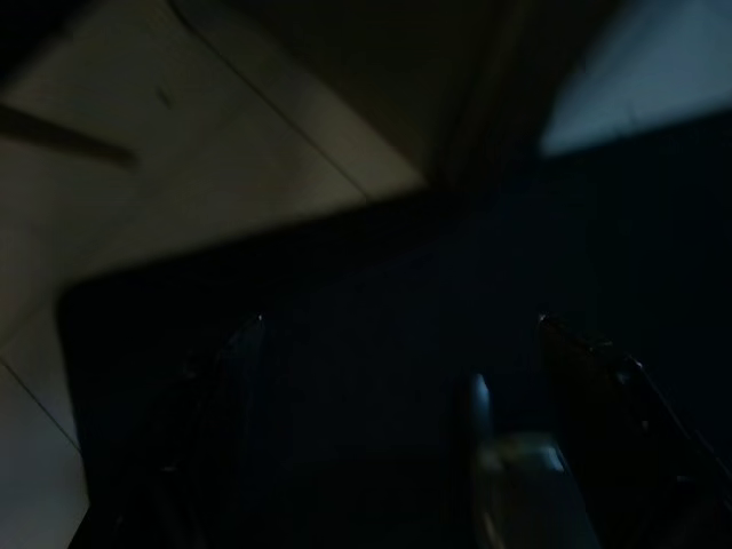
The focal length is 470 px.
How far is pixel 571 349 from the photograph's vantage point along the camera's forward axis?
0.094 m

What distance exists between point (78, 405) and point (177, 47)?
632 mm

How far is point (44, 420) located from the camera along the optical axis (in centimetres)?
72.1

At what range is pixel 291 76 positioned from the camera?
80.7 cm

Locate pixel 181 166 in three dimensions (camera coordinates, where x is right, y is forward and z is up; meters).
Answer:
(-0.332, 0.816, 0.195)

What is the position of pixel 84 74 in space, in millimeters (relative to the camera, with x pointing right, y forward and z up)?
(-520, 837, 368)

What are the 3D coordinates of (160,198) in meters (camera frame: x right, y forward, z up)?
(-0.369, 0.816, 0.138)

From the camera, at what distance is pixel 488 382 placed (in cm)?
61.6

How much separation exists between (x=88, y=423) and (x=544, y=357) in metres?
0.777

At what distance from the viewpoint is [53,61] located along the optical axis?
0.841 metres

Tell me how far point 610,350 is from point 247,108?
830mm

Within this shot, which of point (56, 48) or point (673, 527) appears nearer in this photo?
point (673, 527)

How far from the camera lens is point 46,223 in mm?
827

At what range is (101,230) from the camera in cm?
81.7

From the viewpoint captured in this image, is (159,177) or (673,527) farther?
(159,177)

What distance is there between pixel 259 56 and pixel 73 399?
0.646 m

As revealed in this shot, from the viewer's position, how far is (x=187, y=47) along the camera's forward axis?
2.715ft

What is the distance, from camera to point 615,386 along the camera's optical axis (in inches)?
3.04

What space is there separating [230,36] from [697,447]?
0.935 meters

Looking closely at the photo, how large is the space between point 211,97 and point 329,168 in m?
0.267
